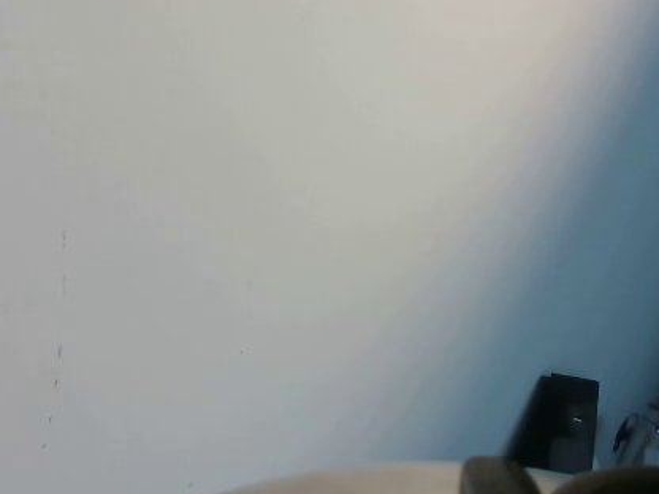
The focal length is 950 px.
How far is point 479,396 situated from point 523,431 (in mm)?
199

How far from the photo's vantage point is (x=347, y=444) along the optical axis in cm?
75.0

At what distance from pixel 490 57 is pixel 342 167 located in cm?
14.6

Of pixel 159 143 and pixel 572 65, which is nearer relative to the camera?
pixel 159 143

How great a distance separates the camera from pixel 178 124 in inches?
17.49

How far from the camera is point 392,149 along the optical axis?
0.599 metres

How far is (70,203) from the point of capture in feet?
1.371

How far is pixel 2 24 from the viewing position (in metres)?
0.353

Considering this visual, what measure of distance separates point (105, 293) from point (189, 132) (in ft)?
0.291

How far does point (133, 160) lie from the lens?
1.423 ft

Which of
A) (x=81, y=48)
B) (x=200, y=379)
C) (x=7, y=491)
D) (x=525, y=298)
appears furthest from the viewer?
(x=525, y=298)

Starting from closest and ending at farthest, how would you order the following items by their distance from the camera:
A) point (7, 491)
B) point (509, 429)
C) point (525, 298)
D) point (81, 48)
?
point (81, 48), point (7, 491), point (525, 298), point (509, 429)

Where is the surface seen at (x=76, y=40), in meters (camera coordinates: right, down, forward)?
(-0.100, -0.082, 0.380)

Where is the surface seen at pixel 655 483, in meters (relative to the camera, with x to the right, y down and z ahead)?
(0.038, 0.028, 0.112)

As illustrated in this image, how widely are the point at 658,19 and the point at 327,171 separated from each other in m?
0.418

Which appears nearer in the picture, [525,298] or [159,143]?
[159,143]

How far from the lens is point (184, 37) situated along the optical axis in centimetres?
42.3

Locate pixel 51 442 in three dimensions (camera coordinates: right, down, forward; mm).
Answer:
(-142, 100, 481)

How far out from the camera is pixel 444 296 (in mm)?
763

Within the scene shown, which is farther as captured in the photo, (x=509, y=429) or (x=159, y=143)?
(x=509, y=429)

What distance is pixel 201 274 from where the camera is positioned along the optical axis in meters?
0.512

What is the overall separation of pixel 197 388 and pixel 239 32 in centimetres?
21.6

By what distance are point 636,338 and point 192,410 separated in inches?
33.68
